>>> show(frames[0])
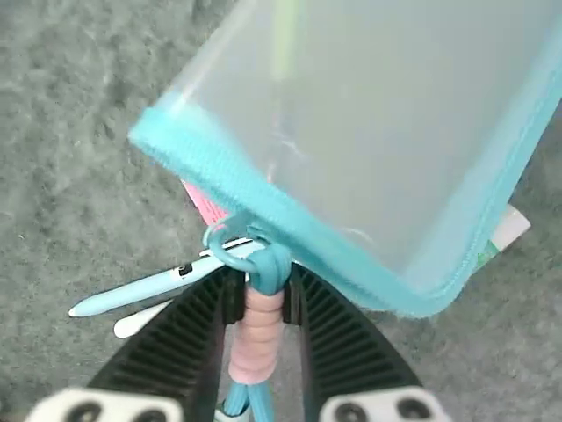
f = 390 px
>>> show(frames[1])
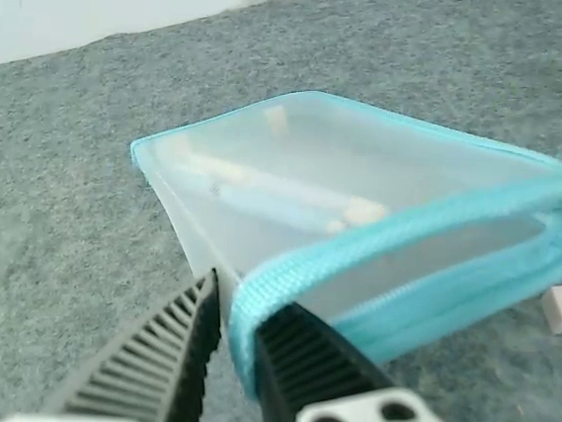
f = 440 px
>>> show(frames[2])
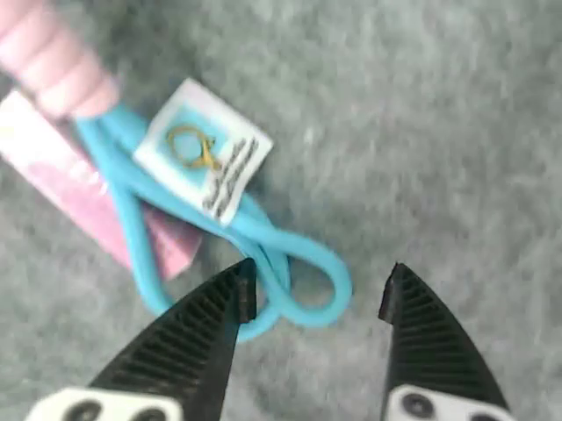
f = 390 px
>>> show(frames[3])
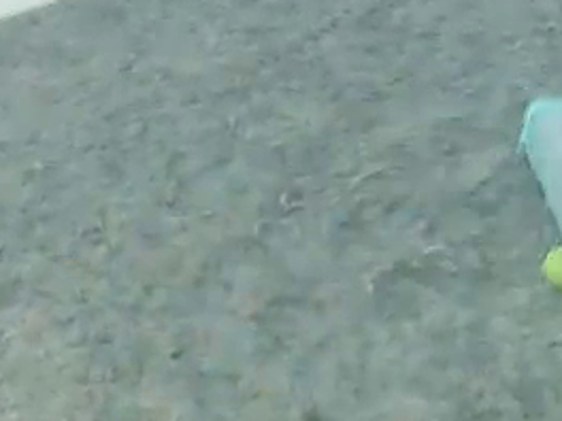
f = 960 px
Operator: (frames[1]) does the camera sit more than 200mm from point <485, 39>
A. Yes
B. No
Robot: A
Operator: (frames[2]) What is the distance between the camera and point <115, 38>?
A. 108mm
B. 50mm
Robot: A
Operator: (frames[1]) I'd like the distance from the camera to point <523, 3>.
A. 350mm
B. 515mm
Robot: A
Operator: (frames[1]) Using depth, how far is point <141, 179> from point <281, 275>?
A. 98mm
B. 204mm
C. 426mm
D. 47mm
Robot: B
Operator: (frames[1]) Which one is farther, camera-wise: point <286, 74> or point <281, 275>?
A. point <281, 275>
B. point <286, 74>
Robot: B
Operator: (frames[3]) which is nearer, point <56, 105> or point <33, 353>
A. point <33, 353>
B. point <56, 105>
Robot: A
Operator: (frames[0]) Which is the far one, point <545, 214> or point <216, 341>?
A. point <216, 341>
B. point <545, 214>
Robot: B
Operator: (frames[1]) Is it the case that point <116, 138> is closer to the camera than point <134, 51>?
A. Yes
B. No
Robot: A
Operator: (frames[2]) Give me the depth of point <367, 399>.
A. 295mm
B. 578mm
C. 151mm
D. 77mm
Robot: C
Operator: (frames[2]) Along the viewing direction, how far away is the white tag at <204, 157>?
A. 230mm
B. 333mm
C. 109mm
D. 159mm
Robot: C
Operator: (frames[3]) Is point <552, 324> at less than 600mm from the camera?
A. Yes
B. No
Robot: A
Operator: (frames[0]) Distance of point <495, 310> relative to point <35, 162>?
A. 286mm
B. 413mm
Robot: A
